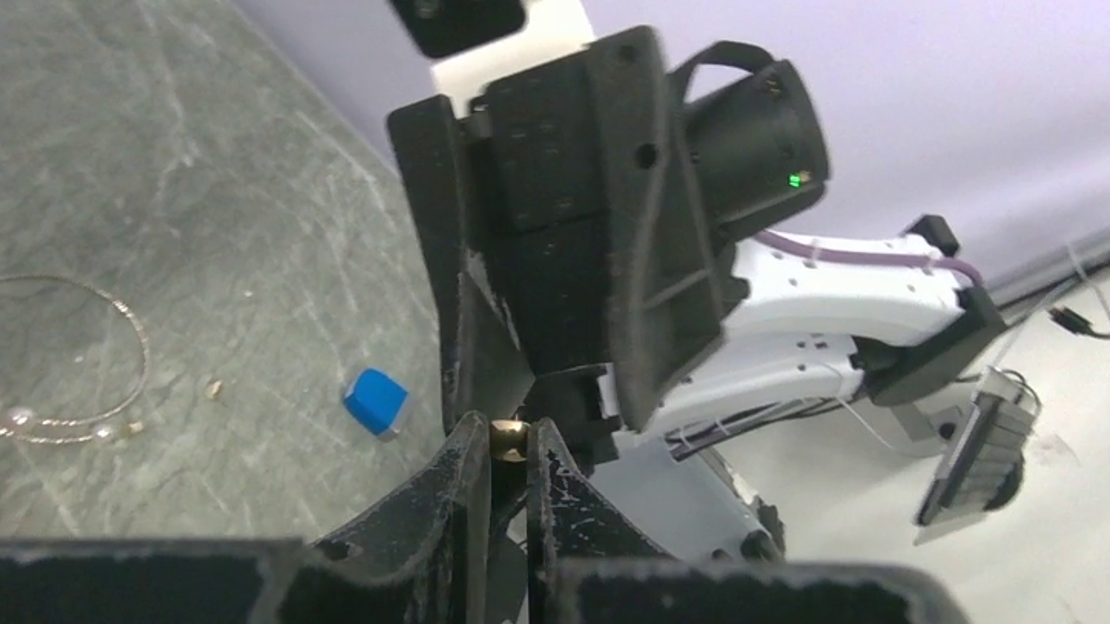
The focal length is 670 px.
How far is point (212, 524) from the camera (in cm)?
41.7
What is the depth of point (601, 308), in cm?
22.4
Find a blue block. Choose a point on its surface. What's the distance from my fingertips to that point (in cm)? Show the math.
Where the fingertips would meet: at (513, 426), depth ≈ 14.9 cm
Blue block: at (376, 398), depth ≈ 53.4 cm
Ahead = object depth − fingertip depth = 53.4 − 14.9 = 38.5 cm
Right of the fingertips ≈ -12.5 cm
Down from the fingertips ≈ 2.3 cm
Total distance = √(ahead² + right² + down²) = √(38.5² + (-12.5)² + 2.3²) = 40.5 cm
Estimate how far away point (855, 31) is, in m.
0.58
